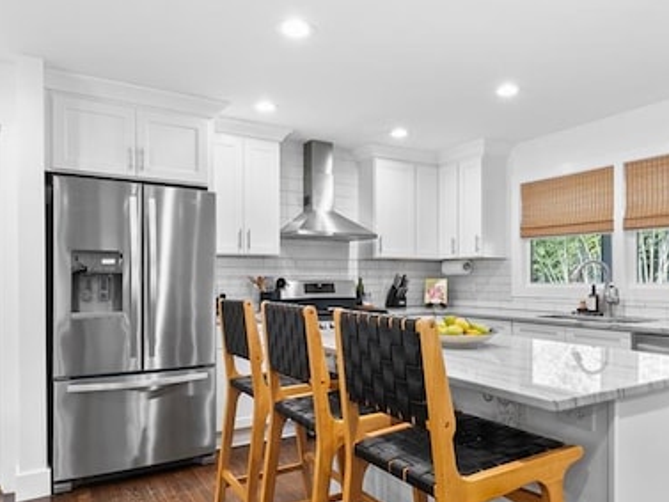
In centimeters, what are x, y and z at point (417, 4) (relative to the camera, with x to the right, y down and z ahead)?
(38, -110, 257)

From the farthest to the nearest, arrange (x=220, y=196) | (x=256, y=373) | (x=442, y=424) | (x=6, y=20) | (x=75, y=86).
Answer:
(x=220, y=196) → (x=75, y=86) → (x=6, y=20) → (x=256, y=373) → (x=442, y=424)

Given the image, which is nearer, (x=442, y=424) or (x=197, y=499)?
(x=442, y=424)

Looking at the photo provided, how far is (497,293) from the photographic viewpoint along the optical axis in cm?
519

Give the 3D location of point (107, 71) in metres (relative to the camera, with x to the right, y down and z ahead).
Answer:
(-1.32, -1.04, 3.43)

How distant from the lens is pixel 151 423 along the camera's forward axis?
346 cm

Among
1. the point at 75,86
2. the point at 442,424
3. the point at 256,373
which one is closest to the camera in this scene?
the point at 442,424

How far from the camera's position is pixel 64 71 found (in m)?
3.44

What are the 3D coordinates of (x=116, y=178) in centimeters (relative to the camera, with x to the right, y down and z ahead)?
(-136, -45, 363)

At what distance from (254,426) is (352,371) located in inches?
35.8

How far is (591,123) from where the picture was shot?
14.4 ft

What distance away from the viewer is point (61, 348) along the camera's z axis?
3269mm

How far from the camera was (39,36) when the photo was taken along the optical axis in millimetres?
2971

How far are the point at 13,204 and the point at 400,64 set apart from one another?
2343 millimetres

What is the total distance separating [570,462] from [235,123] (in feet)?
11.9

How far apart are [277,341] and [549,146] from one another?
143 inches

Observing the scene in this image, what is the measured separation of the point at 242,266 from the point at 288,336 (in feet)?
9.19

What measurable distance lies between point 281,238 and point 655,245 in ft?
9.66

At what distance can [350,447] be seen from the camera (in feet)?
5.22

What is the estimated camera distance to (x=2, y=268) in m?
3.28

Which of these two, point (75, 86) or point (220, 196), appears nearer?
point (75, 86)

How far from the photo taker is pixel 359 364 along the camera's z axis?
4.95ft

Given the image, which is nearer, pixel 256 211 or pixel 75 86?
pixel 75 86
